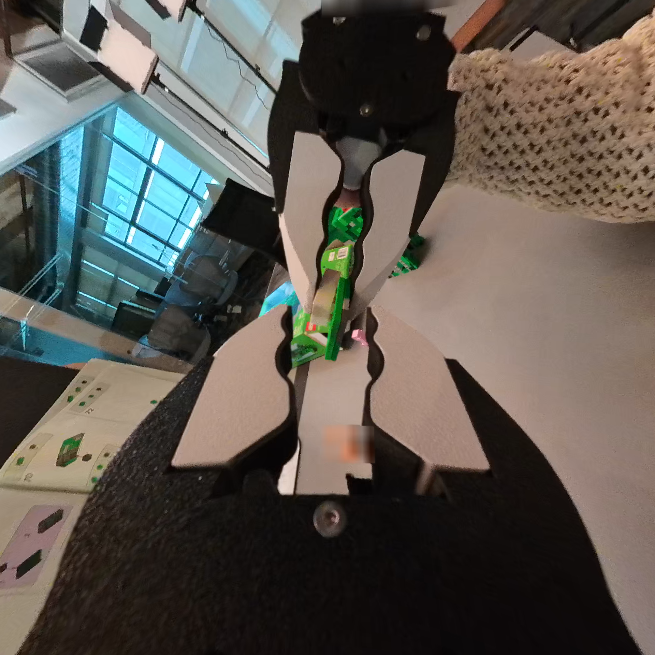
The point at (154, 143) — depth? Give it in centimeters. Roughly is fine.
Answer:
About 408cm
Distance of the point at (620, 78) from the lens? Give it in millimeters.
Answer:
About 177mm
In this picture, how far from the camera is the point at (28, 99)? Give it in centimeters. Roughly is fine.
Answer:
About 249cm
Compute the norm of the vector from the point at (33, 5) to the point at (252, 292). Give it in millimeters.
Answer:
About 3522mm
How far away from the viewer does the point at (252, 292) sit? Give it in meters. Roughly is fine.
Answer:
About 3.77m
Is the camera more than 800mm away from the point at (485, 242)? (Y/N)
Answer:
N
